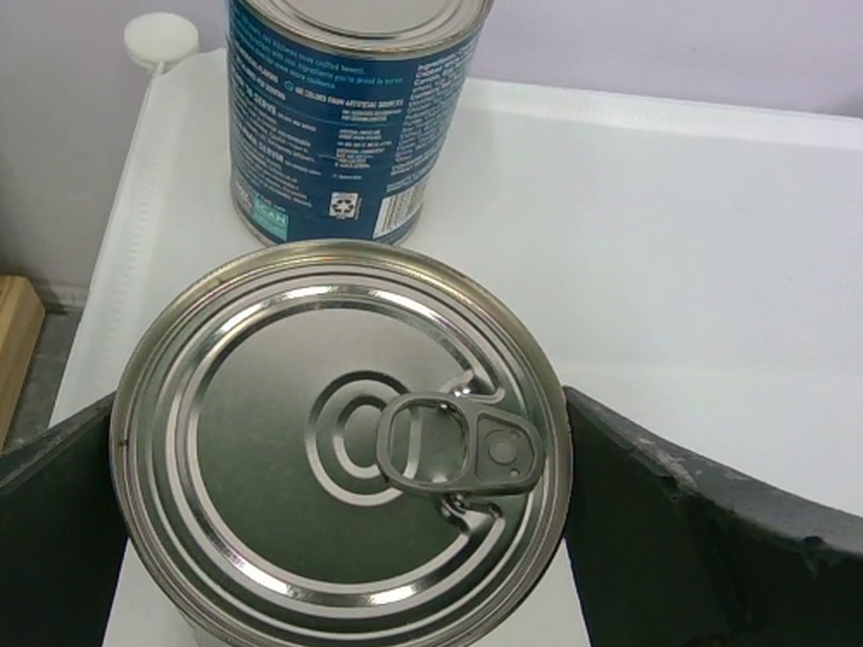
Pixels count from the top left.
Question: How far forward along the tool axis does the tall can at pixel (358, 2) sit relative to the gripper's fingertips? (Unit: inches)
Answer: 4.8 in

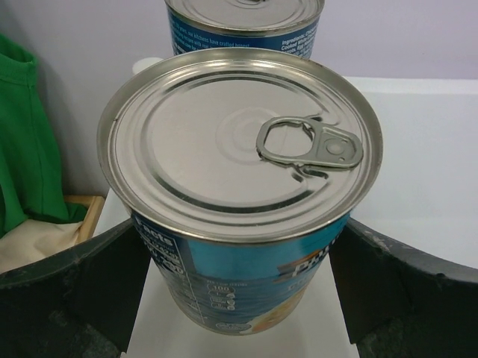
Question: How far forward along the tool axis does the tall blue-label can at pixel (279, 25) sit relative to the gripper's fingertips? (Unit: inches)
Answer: 2.6 in

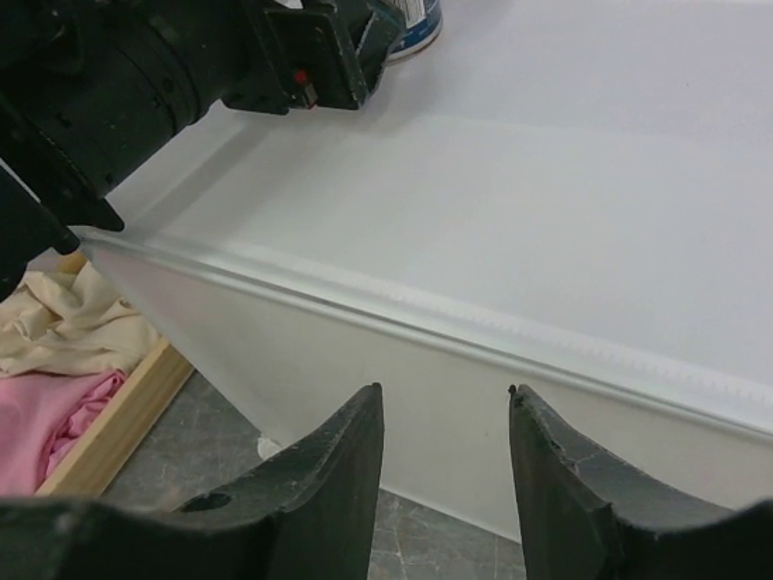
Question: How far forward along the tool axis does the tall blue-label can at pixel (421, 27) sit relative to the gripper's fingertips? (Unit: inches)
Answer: 11.4 in

